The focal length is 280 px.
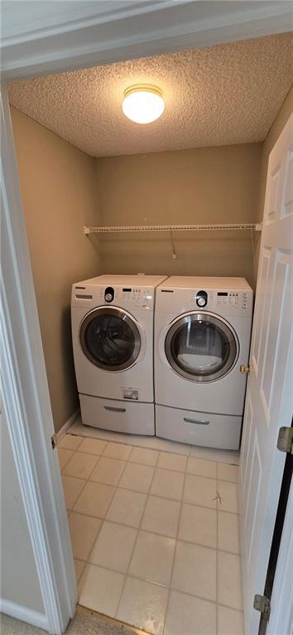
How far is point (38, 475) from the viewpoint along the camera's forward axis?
90cm

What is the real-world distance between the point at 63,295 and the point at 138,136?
129cm

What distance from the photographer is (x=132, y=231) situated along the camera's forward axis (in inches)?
98.4

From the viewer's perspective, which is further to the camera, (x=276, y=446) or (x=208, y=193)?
(x=208, y=193)

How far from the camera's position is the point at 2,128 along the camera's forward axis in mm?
704

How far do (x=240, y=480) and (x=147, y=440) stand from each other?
78 cm

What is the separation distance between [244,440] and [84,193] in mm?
2193

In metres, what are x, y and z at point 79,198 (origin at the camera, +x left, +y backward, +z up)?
(0.55, -2.29, 0.98)

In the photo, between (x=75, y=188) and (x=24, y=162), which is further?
(x=75, y=188)

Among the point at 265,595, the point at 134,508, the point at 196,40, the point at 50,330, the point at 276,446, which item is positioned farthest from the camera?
the point at 50,330

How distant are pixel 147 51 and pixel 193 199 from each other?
1896mm

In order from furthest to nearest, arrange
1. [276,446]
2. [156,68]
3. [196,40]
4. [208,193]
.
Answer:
[208,193]
[156,68]
[276,446]
[196,40]

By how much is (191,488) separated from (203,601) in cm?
57

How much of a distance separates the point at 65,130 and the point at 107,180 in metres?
0.69

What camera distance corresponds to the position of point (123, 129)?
1908 millimetres

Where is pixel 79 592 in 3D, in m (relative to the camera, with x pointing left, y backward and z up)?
(0.29, -1.23, -1.21)

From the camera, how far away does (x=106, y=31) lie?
55 centimetres

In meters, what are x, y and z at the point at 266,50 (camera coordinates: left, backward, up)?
(-0.49, -1.15, 1.09)

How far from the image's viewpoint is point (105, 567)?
133 centimetres

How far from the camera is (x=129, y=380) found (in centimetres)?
201

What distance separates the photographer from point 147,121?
149 cm

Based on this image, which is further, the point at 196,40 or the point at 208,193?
the point at 208,193

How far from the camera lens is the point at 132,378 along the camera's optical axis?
2004 mm
